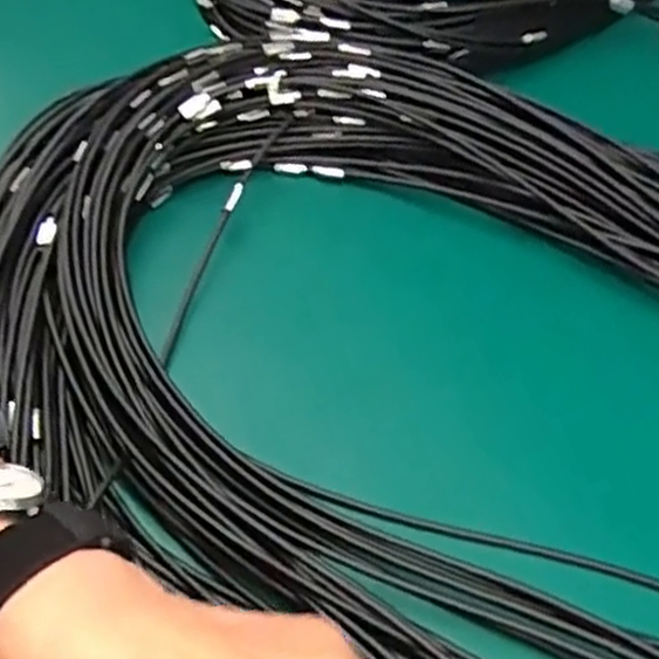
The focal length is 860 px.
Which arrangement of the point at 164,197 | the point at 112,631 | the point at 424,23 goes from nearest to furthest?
the point at 112,631 → the point at 164,197 → the point at 424,23

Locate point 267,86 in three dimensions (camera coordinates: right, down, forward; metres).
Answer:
(-0.034, -0.132, 0.463)

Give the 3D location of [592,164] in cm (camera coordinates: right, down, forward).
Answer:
(13.8, -8.7, 46.4)

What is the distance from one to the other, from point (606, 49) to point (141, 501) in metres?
0.43

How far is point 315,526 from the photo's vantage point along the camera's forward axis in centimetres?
35.5

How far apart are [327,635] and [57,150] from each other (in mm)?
283

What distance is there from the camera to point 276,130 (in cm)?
47.2

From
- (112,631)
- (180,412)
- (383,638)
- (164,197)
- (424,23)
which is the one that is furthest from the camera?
(424,23)

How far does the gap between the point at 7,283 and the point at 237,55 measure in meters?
0.18

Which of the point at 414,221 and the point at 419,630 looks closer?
the point at 419,630

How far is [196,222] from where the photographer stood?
1.488 ft

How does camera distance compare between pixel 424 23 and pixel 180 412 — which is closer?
pixel 180 412

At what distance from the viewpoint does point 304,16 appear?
520 mm

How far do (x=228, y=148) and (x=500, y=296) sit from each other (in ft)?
0.56

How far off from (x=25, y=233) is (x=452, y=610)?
0.26 meters

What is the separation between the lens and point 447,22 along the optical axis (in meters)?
0.52

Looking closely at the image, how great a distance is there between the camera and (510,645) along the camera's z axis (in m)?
0.35

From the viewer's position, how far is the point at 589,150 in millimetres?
470

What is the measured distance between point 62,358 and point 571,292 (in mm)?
266

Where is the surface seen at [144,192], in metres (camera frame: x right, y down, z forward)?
(-0.096, -0.071, 0.438)

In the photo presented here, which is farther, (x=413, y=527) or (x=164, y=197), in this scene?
(x=164, y=197)

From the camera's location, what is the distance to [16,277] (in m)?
0.40

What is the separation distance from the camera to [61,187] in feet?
1.39
